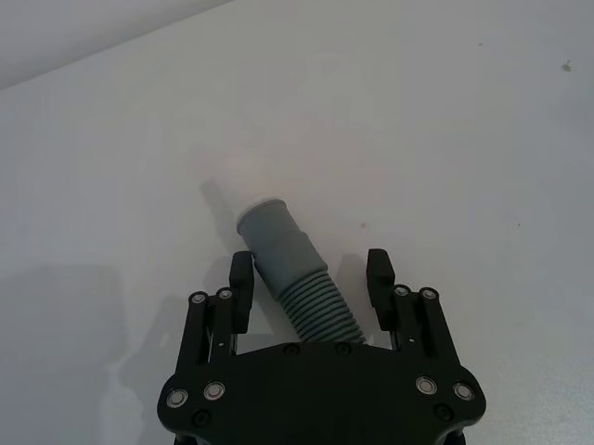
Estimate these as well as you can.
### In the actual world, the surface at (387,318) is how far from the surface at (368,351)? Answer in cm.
Approximately 4 cm.

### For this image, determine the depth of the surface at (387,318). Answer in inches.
The camera is 6 in from the surface at (387,318).

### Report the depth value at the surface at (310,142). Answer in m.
Roughly 0.22 m.

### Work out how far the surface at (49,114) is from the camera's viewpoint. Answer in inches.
The surface at (49,114) sits about 9 in away.

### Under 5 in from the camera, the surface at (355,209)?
no

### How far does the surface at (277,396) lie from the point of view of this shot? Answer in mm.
The depth is 103 mm.

